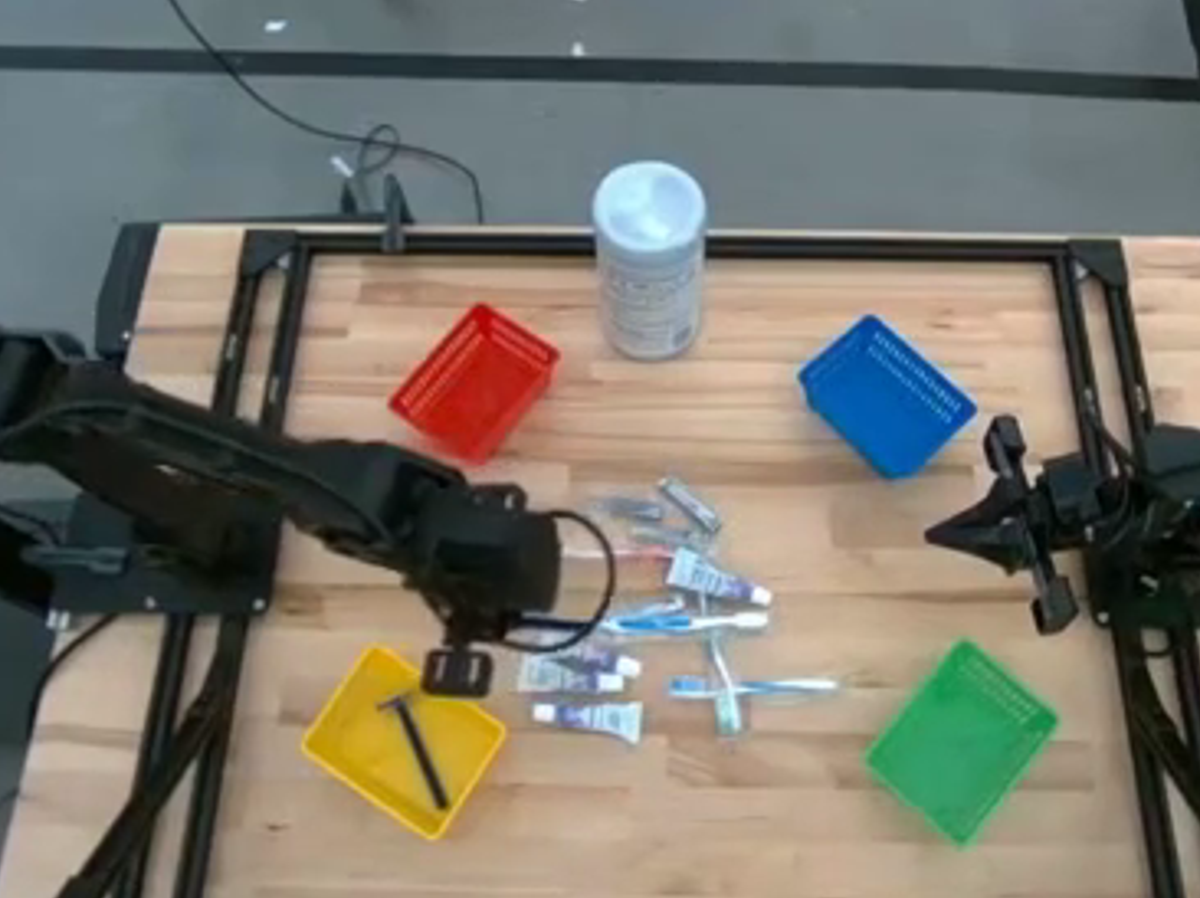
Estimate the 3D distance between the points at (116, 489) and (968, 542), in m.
0.680
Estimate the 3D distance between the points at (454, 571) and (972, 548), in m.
0.430
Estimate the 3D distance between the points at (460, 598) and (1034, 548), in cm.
46.5
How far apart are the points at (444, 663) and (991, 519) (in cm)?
46.7
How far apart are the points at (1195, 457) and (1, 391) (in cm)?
84.1
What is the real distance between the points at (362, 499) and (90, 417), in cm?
17.3
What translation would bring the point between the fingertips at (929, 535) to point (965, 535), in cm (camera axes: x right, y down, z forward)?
2.7, -0.2, -1.3
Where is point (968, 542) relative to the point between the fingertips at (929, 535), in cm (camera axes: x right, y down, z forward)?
3.0, 0.4, -1.2
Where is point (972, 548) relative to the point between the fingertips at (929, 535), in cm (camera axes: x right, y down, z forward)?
3.6, 1.1, -0.1
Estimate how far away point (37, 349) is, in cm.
69.6
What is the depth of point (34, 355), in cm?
69.4
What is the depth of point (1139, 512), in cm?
85.0
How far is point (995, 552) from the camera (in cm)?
88.0
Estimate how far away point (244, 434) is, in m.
0.688
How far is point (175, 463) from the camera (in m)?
0.681
